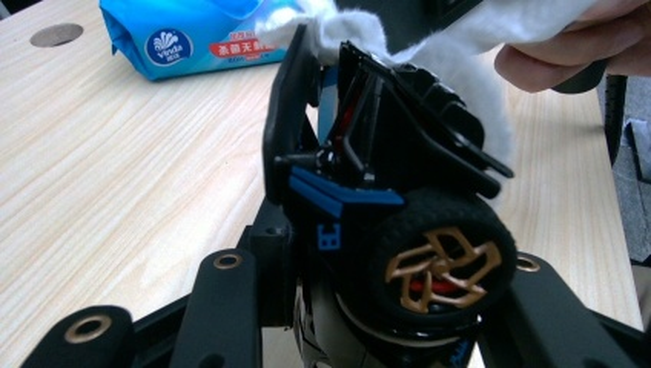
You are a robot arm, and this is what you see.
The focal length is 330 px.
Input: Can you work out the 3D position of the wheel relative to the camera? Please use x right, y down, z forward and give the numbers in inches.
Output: (0.8, 0.5, 2.4)
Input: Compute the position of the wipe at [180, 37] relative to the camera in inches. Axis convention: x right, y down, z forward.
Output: (-4.5, -4.6, 10.4)
